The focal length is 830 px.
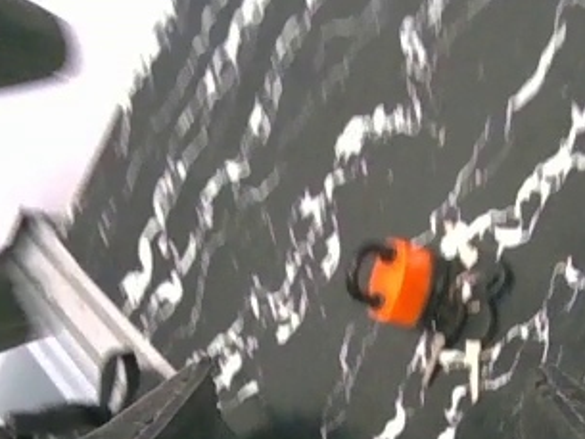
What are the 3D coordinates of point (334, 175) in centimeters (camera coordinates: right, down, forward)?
(2.8, -2.7, 53.3)

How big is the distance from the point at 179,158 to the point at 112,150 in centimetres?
8.8

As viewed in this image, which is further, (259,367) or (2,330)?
(259,367)

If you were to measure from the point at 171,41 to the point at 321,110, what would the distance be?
184 mm

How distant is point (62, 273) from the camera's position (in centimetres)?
71.7

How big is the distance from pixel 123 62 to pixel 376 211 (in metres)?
0.315

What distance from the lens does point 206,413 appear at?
0.140 meters

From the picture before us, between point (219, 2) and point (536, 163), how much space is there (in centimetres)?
31.1

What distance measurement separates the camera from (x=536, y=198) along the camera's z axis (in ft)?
1.418

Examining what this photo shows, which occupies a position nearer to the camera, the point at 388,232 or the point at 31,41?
the point at 31,41

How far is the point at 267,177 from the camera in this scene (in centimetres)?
57.3

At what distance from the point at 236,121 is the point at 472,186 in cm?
20.8

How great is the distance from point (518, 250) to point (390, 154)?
11.0 centimetres

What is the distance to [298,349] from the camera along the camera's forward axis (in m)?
0.522

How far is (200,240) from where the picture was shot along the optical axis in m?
0.606

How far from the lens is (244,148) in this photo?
595 millimetres

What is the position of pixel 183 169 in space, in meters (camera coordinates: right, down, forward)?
(-0.080, -0.036, 0.636)

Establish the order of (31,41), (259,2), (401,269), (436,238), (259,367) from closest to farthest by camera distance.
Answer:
(31,41) → (401,269) → (436,238) → (259,367) → (259,2)

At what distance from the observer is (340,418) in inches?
19.20

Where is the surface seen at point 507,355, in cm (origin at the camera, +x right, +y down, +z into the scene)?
(11.3, 7.1, 42.3)

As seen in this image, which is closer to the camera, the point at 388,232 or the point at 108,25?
the point at 388,232

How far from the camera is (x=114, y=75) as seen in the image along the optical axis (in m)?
0.725

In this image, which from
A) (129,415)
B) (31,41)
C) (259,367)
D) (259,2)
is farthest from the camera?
(259,2)
